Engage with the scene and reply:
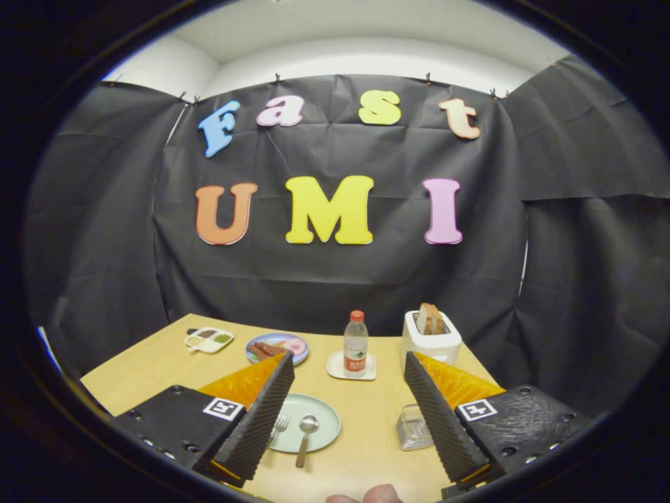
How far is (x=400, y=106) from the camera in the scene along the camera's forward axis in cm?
80.3

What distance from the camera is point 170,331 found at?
0.67m

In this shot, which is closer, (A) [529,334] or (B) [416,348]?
(B) [416,348]

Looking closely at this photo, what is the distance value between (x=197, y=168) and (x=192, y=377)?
3.394 feet

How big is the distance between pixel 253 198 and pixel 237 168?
0.20 meters

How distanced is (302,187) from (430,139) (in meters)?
0.61

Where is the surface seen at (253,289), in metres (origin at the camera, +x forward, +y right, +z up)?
(0.908, -0.350, -0.184)

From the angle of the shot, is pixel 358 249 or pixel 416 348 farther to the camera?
pixel 358 249

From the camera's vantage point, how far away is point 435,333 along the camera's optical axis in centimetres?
49.6

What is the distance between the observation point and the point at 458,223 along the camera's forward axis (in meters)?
0.81

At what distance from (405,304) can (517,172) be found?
0.88 meters

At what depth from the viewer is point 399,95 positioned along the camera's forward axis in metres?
0.80

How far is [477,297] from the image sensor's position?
2.652 ft

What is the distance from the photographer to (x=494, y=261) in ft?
2.58

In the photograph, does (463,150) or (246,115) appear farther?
(246,115)

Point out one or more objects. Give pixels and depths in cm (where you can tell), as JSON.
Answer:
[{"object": "bluish plate", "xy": [276, 338], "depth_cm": 71.1}, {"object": "small white coaster", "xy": [338, 370], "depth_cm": 54.5}, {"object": "person", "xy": [382, 494]}, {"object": "pale green plate", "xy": [326, 418], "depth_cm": 33.7}]

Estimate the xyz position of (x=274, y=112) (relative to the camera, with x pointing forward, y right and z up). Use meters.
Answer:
(0.854, -0.309, 0.765)

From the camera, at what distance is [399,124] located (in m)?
0.81
